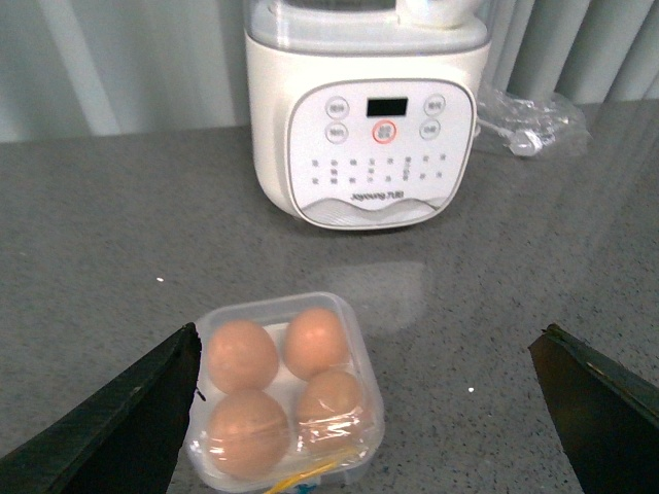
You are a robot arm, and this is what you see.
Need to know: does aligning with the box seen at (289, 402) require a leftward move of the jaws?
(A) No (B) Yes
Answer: (B)
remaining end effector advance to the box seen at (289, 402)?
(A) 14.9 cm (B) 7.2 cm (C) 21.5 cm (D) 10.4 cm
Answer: (B)
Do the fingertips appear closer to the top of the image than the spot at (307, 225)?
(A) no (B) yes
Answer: (A)
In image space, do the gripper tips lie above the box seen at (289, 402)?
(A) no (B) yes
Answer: (B)
